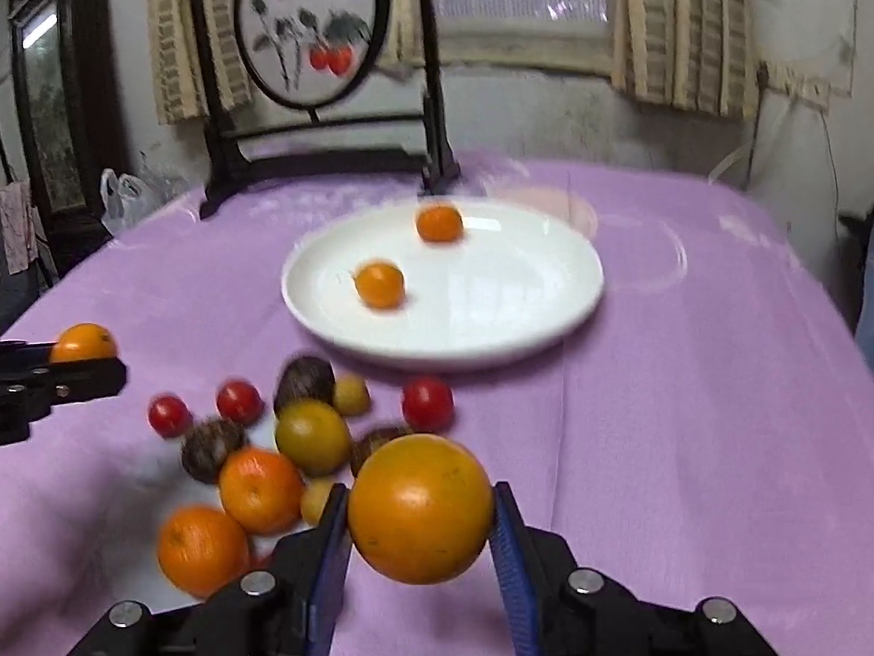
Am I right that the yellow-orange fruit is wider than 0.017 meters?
yes

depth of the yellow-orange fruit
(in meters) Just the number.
0.095

